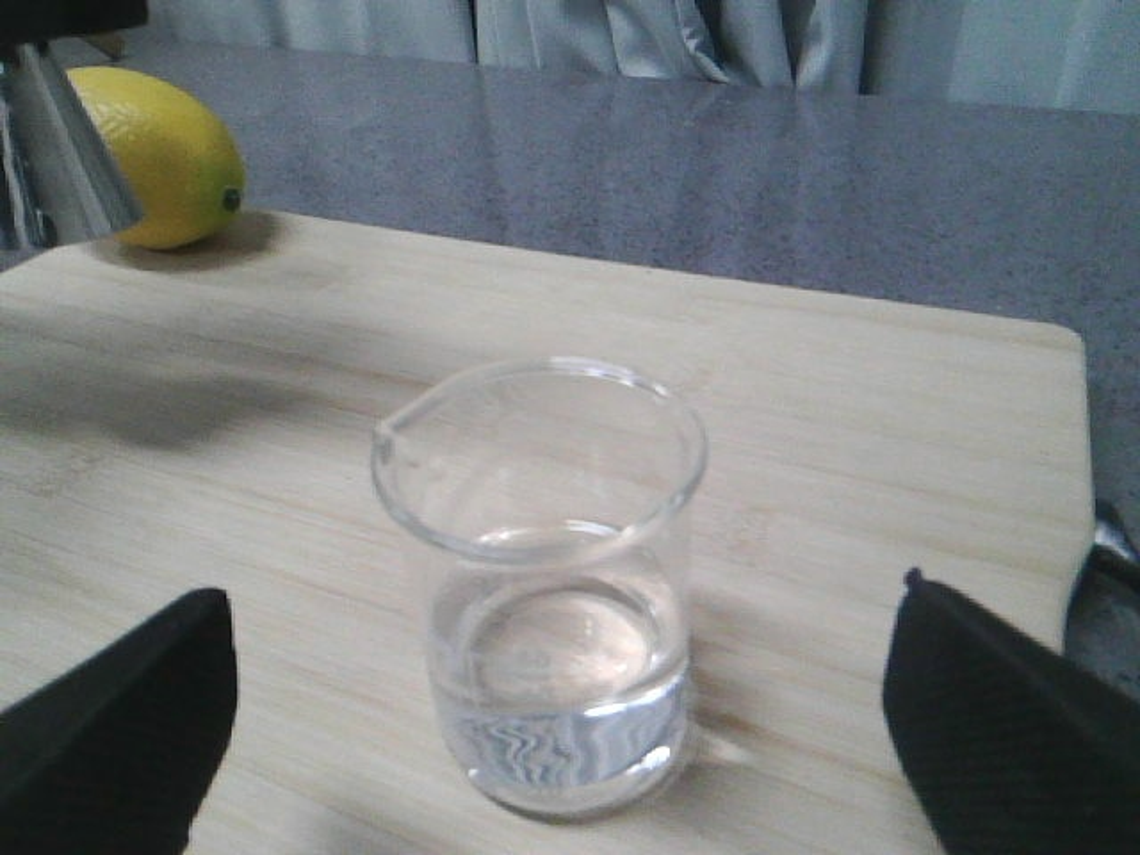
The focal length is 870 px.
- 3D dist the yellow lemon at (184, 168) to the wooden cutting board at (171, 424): 122mm
